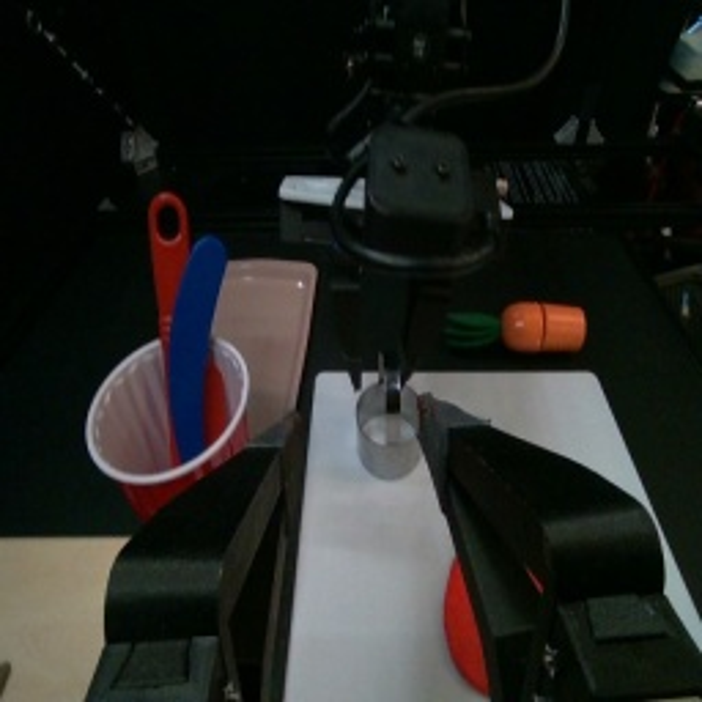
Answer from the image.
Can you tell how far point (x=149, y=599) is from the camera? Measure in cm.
around 6.9 centimeters
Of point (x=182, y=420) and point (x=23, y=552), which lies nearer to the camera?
point (x=182, y=420)
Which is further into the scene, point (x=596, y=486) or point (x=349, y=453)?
point (x=349, y=453)
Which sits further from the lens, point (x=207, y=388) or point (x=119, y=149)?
point (x=119, y=149)
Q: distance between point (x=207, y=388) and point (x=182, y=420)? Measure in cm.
around 2.4 centimeters
